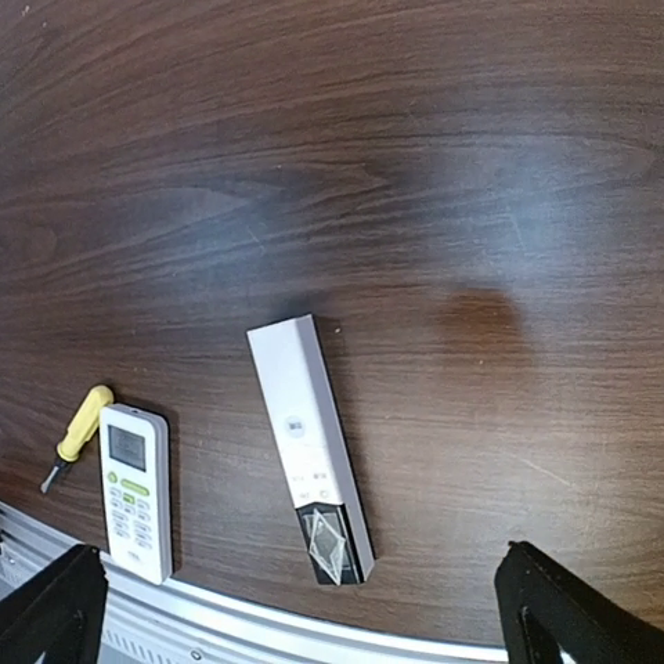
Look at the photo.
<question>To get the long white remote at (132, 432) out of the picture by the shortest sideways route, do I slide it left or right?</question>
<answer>Left</answer>
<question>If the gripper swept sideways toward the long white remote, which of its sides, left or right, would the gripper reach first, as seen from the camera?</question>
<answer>Right</answer>
